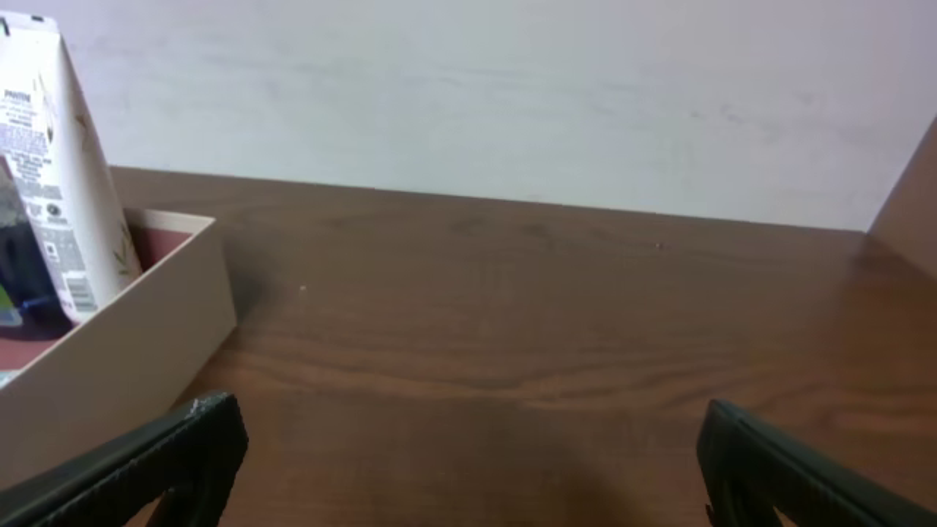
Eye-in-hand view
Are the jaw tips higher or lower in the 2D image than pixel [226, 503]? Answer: Higher.
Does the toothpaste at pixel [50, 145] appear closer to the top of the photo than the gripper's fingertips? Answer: Yes.
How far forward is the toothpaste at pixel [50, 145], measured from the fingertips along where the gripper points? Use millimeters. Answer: 187 mm.
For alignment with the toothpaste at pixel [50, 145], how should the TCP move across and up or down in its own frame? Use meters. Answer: Left: 0.228 m; up: 0.022 m.
